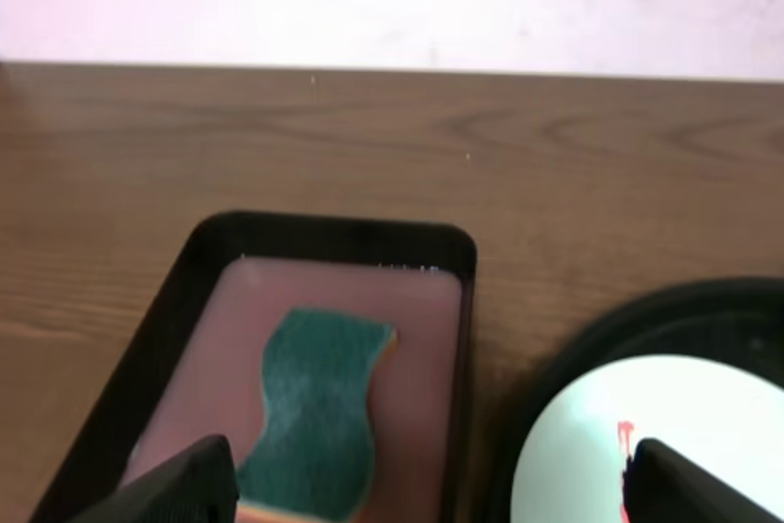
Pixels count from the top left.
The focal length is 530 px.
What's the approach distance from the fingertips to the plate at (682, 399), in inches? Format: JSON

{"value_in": 6.5}

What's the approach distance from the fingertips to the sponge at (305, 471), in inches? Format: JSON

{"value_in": 4.5}

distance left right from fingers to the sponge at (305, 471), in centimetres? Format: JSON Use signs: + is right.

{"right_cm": -6.0}

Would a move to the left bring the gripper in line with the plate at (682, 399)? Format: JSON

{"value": false}

